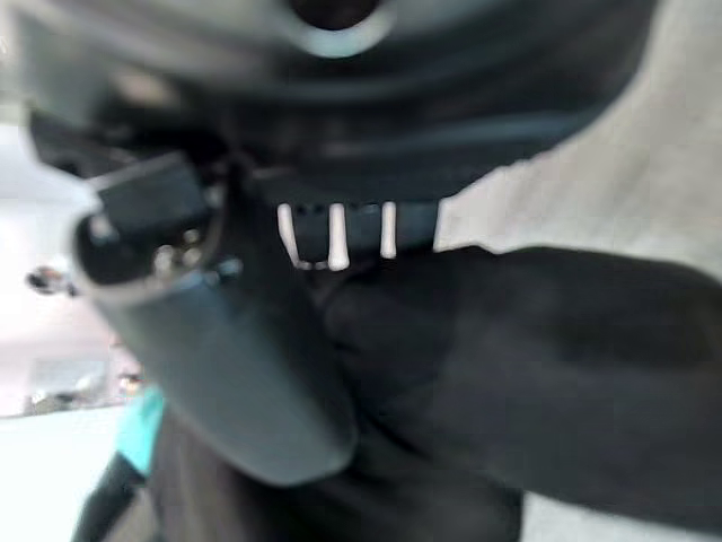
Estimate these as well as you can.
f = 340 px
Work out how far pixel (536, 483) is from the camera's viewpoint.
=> 0.092 m
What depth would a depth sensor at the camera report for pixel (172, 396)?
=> 0.064 m
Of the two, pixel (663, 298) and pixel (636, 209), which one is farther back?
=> pixel (636, 209)
